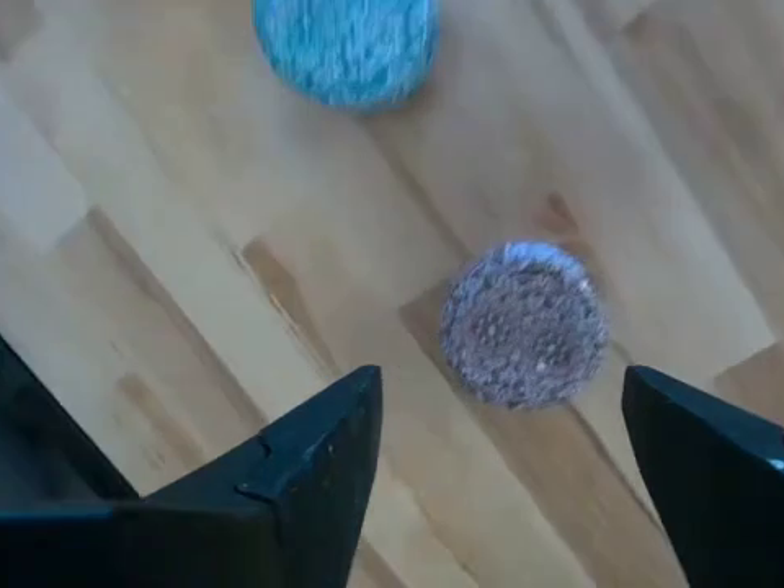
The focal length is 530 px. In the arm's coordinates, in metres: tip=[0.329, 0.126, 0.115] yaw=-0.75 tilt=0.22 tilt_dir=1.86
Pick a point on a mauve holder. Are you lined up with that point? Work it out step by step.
Mauve holder: at (525, 322)
Spot straight below the gripper: (536, 291)
Offset right in the image ~ -0.004 m
Offset up in the image ~ -0.012 m
Image right, in the arm's axes = (cos(yaw), sin(yaw)) = (cos(-0.75), sin(-0.75)) = (0.732, -0.682)
Image up, in the arm's axes = (-sin(yaw), cos(yaw)) = (0.682, 0.732)
Move = offset right * image right + offset up * image up = -0.004 * (0.732, -0.682) + (-0.012) * (0.682, 0.732) = (-0.011, -0.006) m
New position = tip + move = (0.329, 0.126) + (-0.011, -0.006) = (0.318, 0.120) m
Length of the move = sqrt((-0.011)**2 + (-0.006)**2) = 0.013 m
Lined up (within 0.02 m)? 0.013 < 0.02, so yes
